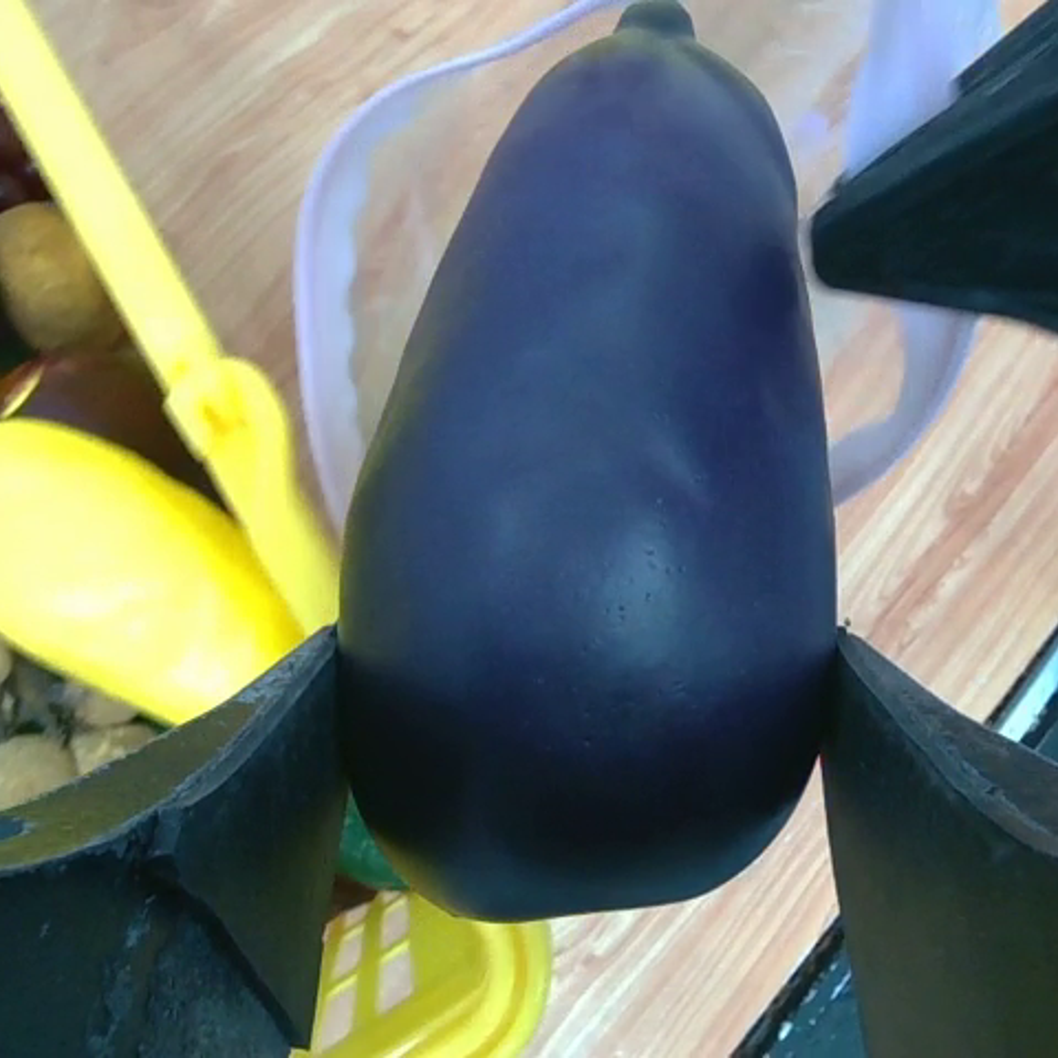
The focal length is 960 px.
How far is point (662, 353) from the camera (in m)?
0.12
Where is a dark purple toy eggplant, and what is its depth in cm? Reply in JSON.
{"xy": [598, 486], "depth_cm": 11.4}
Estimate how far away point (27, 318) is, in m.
0.33
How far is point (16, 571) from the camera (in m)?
0.24
